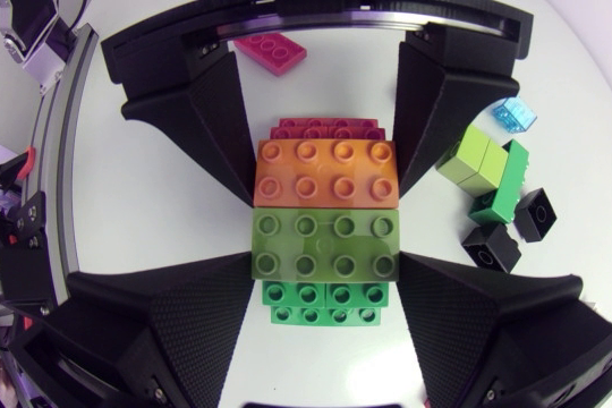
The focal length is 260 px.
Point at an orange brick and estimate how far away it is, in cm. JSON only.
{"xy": [317, 173], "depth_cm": 12.3}
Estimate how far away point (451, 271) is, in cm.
7.2
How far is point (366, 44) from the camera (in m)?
0.21
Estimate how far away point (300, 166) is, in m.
0.12
